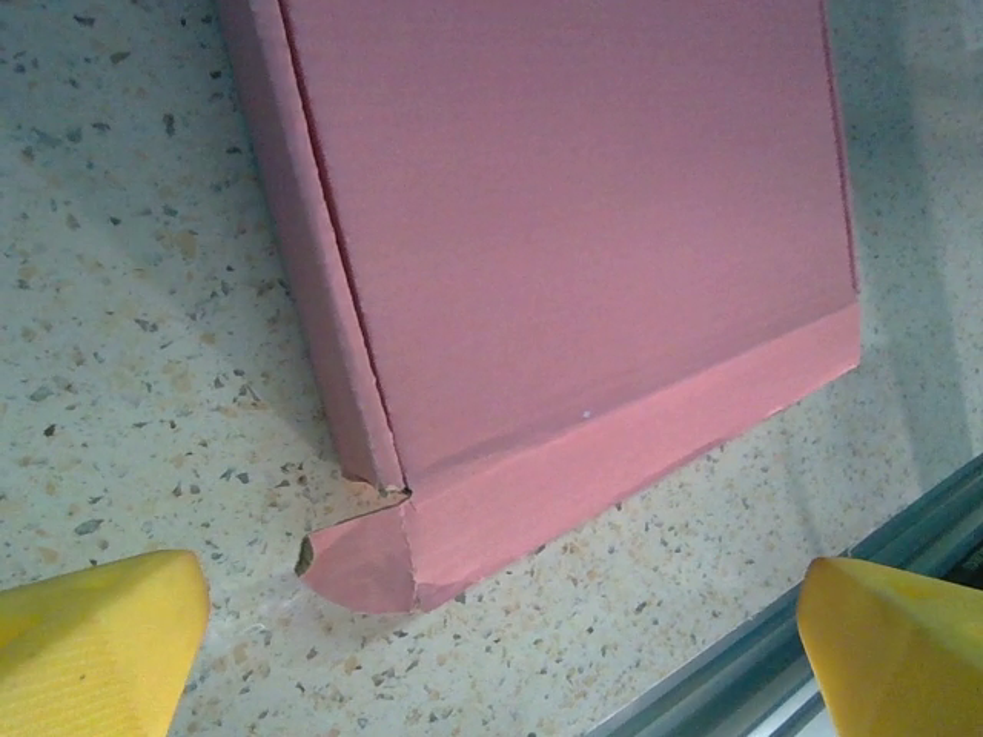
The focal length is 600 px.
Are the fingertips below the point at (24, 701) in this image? no
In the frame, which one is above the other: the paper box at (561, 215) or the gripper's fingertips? the paper box at (561, 215)
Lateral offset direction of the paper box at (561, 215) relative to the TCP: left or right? right
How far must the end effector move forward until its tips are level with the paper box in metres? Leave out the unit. 0.078
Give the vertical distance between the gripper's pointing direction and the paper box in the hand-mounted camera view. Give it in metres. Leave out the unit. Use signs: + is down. -0.040
